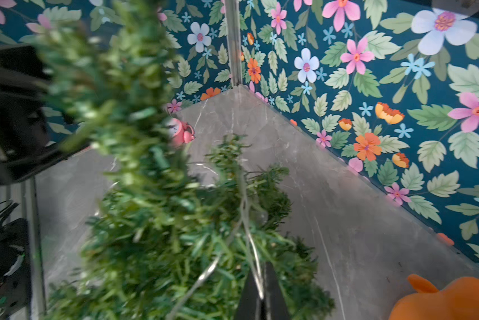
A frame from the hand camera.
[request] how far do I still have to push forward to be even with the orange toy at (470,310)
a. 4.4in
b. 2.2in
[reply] a
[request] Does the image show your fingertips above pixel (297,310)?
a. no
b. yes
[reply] b
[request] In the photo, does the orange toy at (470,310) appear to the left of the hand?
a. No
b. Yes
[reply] a
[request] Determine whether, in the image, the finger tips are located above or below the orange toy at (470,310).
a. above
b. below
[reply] a
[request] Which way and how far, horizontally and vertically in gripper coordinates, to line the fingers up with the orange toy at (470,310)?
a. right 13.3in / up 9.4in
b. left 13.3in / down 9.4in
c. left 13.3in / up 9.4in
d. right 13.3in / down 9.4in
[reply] d
